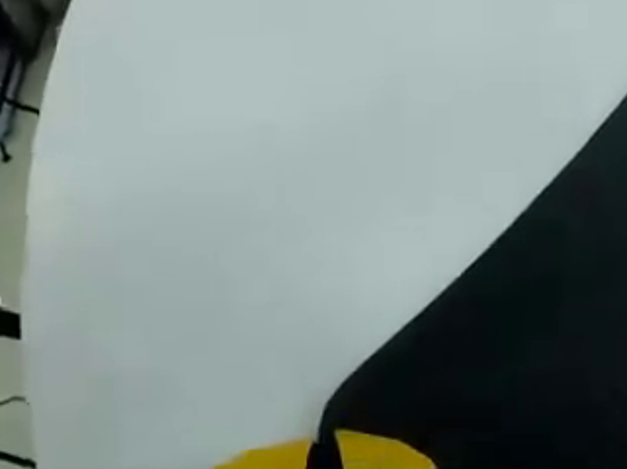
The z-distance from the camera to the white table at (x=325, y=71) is 7 in.
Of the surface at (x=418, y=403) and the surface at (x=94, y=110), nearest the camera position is the surface at (x=418, y=403).
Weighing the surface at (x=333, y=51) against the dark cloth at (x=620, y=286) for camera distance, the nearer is the dark cloth at (x=620, y=286).
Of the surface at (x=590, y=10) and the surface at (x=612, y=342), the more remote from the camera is the surface at (x=590, y=10).
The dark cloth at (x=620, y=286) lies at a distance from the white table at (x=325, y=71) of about 6 in.
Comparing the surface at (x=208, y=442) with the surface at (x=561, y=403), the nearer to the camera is the surface at (x=561, y=403).
